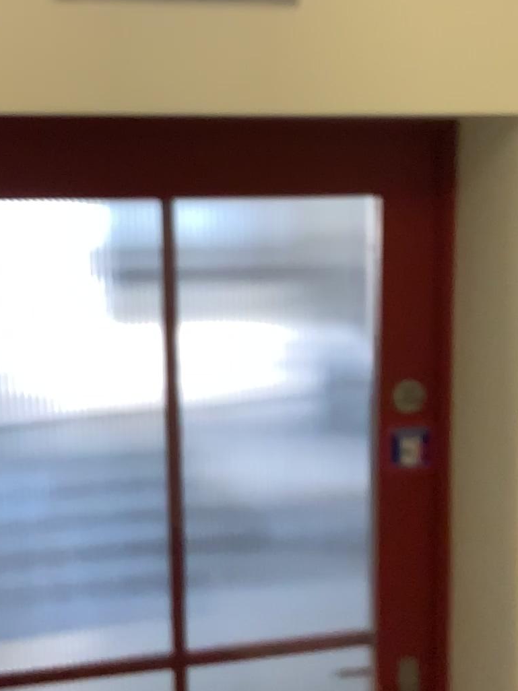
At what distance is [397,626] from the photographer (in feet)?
6.90

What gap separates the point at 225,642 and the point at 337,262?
1485 millimetres

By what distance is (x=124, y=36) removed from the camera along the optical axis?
1490 millimetres

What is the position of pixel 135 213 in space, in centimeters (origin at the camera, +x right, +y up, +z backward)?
(-21, 23, -190)

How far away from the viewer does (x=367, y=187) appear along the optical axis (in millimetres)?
1931

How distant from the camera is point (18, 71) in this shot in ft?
4.84

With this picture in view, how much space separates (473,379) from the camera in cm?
190

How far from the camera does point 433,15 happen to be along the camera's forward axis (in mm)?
1551

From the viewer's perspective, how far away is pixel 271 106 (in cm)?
153

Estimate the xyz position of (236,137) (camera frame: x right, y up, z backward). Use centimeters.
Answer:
(-4, 36, -188)

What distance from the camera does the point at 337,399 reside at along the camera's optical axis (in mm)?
3352

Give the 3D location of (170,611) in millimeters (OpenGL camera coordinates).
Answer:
(-168, -508, -2125)

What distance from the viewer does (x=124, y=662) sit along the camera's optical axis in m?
2.12
